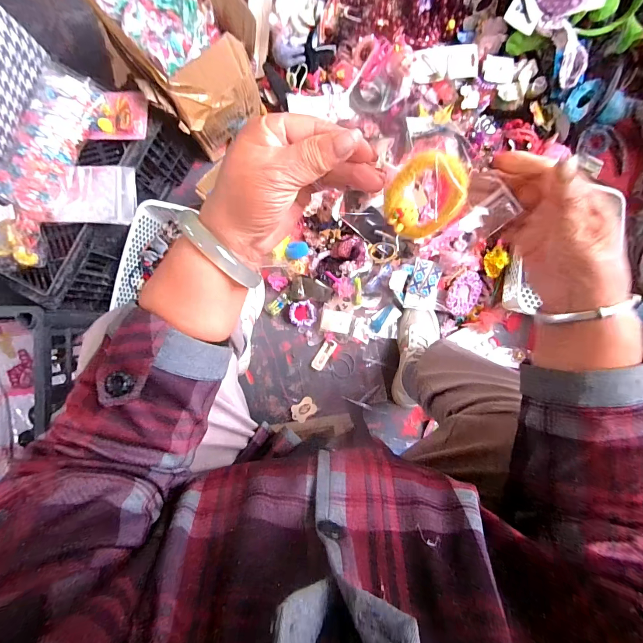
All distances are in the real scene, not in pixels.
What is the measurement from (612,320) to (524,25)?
2.400 feet

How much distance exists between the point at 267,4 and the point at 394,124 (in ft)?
1.210

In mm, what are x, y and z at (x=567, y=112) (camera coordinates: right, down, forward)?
(537, -457, 757)

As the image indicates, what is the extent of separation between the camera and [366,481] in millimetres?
269

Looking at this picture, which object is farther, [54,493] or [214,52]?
[214,52]

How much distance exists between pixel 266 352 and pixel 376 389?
0.895ft

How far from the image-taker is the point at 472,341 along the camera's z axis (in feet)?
2.673

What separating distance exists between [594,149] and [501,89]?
303mm

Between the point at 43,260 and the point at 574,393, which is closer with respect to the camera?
the point at 574,393

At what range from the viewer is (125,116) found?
22.92 inches

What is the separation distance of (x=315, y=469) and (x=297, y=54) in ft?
2.685

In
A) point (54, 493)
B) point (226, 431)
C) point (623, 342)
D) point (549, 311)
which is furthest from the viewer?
point (226, 431)

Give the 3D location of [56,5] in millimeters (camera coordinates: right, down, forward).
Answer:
(-574, -685, 749)

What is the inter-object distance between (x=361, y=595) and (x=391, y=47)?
889 mm

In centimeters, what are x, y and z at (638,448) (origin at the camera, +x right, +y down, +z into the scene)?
(23.6, 9.4, 25.7)

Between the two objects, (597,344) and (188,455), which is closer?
(597,344)

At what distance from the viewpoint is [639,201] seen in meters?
0.833

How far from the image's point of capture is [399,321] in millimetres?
808

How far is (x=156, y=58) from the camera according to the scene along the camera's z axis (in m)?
0.553

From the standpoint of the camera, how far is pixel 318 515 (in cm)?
24.4

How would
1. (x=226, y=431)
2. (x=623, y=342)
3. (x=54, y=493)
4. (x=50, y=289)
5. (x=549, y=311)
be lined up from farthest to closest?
1. (x=50, y=289)
2. (x=226, y=431)
3. (x=549, y=311)
4. (x=623, y=342)
5. (x=54, y=493)

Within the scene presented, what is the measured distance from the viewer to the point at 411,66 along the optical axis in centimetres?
71.4

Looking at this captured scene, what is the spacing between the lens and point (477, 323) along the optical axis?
80.7cm
